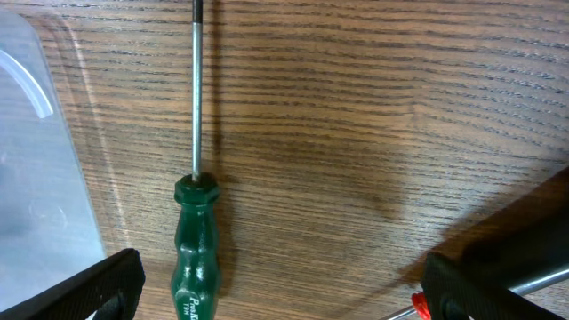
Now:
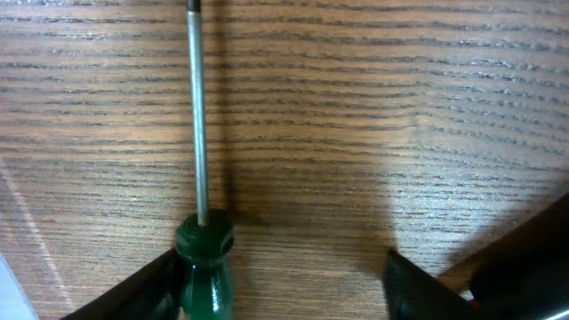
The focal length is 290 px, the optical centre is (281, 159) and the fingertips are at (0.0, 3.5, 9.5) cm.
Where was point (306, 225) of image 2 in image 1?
[320, 192]
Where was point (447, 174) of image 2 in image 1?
[440, 156]
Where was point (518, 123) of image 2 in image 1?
[500, 115]
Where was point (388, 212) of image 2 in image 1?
[389, 186]
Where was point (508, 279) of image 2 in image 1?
[491, 252]
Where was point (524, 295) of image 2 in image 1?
[501, 264]
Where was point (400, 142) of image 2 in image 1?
[400, 126]
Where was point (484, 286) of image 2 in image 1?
[470, 258]
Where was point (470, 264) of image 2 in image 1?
[461, 240]
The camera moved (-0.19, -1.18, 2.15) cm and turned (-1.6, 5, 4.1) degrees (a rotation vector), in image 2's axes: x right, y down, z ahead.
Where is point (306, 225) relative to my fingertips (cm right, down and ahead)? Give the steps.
Match in image 1: (320, 192)
Lens distortion: small
Without the rotation = (320, 192) rotated by (1.6, -5, -4.1) degrees = (296, 182)
Shift in y = 182 − 225 = -43 px
Pixels from centre = 182 − 159 = 23 px
Depth = (focal length × move down − pixels from centre × move ahead) / shift = (290 × (-1.18) − 23 × 2.15) / (-43) = (-342.2 − 49.45) / (-43) = -391.65 / (-43) = 9.1 cm
Right of the camera = (x − centre x) × depth / focal length = (306 − 281) × 9.1 / 290 = 0.8 cm
Down from the camera = (y − centre y) × depth / focal length = (225 − 159) × 9.1 / 290 = 2.1 cm
From the fingertips = (right, down, depth) − fingertips = (0.8, 2.1, 9.1) − (0.0, 3.5, 9.5) = (0.8, -1.4, -0.4) cm
Between the fingers? maybe
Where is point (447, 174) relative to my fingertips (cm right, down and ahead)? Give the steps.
Match in image 1: (440, 156)
Lens distortion: small
Without the rotation = (440, 156) rotated by (1.6, -5, -4.1) degrees = (408, 138)
Shift in x = 408 − 447 = -39 px
Pixels from centre = 408 − 281 = 127 px
Depth = (focal length × move right − pixels from centre × move ahead) / shift = (290 × (-0.19) − 127 × 2.15) / (-39) = (-55.1 − 273.05) / (-39) = -328.15 / (-39) = 8.4 cm
Right of the camera = (x − centre x) × depth / focal length = (447 − 281) × 8.4 / 290 = 4.8 cm
Down from the camera = (y − centre y) × depth / focal length = (174 − 159) × 8.4 / 290 = 0.4 cm
From the fingertips = (right, down, depth) − fingertips = (4.8, 0.4, 8.4) − (0.0, 3.5, 9.5) = (4.8, -3.1, -1.1) cm
Between the fingers? no
